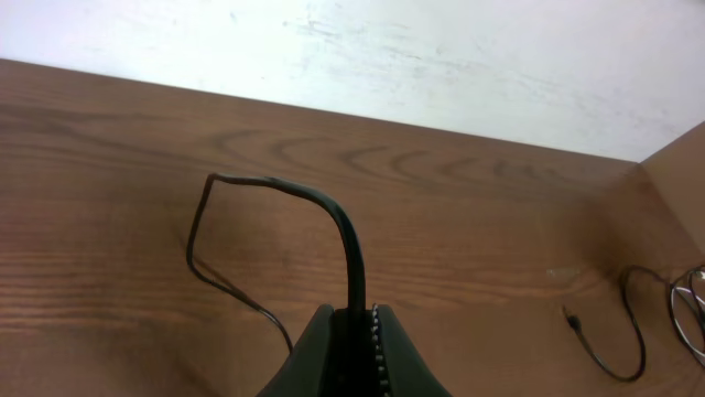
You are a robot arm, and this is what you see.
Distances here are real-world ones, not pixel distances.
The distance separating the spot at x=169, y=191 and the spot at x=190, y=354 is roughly twenty centimetres.
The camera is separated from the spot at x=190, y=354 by thirty-six centimetres.
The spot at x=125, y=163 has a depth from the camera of forty-five centimetres.
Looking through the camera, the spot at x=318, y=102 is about sixty-two centimetres away.
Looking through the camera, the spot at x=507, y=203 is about sixty-eight centimetres away.
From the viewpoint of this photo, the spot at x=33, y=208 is thirty-eight centimetres away.
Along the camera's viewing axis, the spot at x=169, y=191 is forty-five centimetres out.
